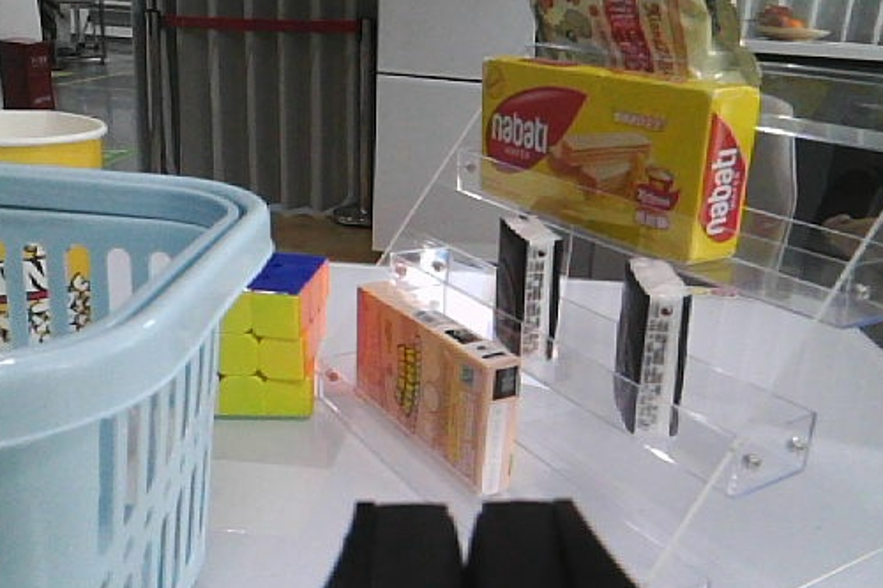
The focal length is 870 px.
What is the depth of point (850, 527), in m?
0.507
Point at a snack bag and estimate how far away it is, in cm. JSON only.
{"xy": [633, 6], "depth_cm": 50.3}
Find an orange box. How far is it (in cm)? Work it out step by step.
Pixel: (636, 158)
Edge pixels: (603, 234), (623, 71)
Apparent size = √((623 - 603)² + (234 - 71)²) = 164 px
True size ≈ 9.2 cm
Depth = focal length · true size / apparent size = 870 · 9.2 / 164 = 48.8 cm
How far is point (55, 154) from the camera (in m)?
0.532
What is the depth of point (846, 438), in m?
0.616
